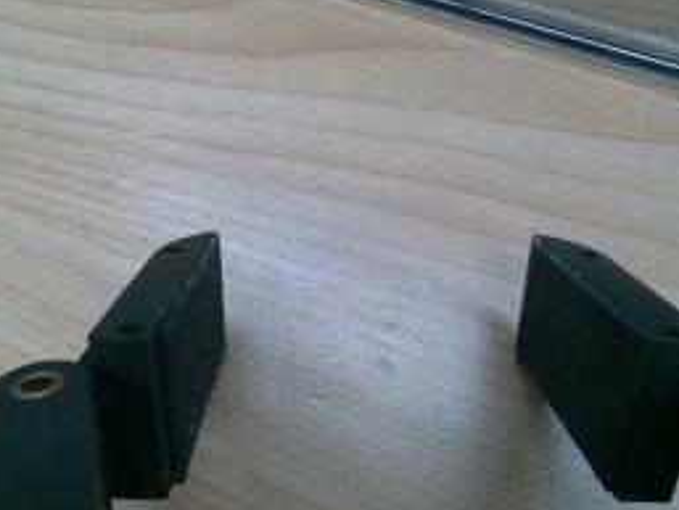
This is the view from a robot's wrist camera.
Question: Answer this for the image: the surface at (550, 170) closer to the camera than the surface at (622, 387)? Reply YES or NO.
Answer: NO.

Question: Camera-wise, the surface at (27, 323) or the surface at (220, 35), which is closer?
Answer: The surface at (27, 323).

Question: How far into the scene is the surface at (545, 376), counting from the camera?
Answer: About 87 mm.

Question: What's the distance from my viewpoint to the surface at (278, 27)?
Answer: About 149 mm.

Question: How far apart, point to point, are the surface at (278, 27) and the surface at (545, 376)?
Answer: About 110 mm.

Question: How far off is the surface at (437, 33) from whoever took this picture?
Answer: About 149 mm.

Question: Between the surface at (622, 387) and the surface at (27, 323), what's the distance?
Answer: About 100 mm.

